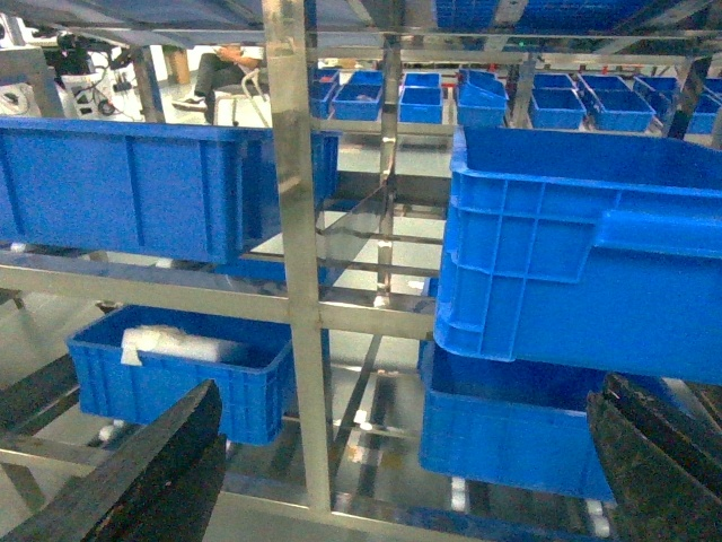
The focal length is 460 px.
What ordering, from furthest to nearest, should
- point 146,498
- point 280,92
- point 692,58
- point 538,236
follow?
point 692,58 → point 280,92 → point 538,236 → point 146,498

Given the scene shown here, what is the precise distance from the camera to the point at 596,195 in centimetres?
32.5

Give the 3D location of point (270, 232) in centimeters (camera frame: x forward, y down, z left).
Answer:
(70.6, -8.5, 16.3)

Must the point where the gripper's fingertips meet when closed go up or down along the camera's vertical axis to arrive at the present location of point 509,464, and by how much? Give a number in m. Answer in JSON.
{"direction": "down", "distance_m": 0.279}

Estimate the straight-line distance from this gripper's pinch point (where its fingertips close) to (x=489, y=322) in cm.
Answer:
29.9

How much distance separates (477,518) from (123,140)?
75.2cm

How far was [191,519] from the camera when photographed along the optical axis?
0.088 metres

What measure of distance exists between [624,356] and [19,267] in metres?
0.718

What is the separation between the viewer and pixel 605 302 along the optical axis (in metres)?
0.361

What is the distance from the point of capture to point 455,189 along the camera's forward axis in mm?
374

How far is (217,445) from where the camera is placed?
0.323 ft

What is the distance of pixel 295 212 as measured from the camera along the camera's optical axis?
0.474 metres

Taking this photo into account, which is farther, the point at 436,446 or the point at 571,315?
the point at 436,446

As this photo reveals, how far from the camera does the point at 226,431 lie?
84.9 centimetres

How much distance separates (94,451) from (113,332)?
230 millimetres

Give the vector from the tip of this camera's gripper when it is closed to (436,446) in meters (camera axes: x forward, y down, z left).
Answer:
(0.689, 0.255, -0.097)

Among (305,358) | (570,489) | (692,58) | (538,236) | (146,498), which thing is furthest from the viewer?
(692,58)

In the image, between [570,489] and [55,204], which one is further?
[570,489]

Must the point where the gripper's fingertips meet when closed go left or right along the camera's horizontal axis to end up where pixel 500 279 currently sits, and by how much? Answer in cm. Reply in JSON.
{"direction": "right", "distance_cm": 9.2}

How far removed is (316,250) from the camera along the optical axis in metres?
0.493

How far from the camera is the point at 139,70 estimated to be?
1.100 m

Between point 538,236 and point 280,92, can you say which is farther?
point 280,92

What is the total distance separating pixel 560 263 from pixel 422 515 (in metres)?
0.546

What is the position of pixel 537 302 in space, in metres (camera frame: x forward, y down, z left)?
(0.371, 0.012, -0.132)

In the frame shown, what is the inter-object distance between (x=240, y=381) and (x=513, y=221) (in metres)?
0.605

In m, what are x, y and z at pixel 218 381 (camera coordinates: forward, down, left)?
(0.807, 0.168, 0.279)

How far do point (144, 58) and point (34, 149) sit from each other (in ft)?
2.118
